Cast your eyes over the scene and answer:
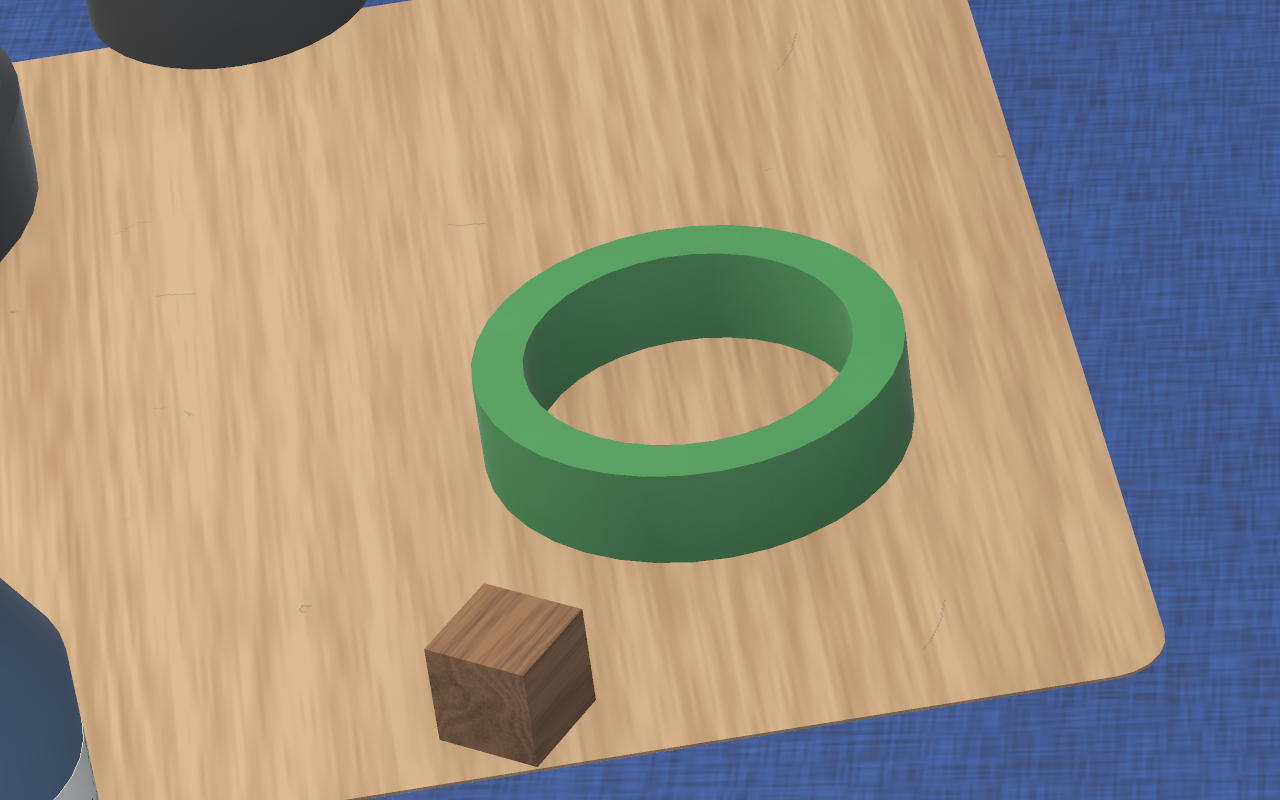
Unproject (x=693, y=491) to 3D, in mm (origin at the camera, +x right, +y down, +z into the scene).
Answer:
(12, 20, 1292)

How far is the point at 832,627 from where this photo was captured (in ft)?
4.192

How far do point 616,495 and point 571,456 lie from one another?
0.045 feet

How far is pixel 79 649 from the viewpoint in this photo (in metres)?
1.302

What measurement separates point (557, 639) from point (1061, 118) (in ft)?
0.842

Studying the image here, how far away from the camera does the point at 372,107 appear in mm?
1475

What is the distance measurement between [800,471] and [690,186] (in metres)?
0.151

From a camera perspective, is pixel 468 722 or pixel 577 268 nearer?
pixel 468 722

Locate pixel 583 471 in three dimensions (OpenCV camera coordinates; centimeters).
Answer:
(-1.3, 1.6, 129.6)

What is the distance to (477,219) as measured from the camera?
1427 millimetres

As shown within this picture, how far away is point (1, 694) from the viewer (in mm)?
1077

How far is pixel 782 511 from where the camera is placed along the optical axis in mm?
1300

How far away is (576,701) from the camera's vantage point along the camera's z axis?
125.8 cm

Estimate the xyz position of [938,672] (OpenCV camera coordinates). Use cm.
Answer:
(6.5, 5.9, 126.0)

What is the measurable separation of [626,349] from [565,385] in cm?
1.9

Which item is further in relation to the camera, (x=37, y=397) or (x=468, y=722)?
(x=37, y=397)

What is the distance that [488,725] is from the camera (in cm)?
125.0

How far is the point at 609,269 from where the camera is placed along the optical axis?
135.9 centimetres

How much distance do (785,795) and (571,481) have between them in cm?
10.4

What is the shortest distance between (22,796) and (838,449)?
10.88 inches
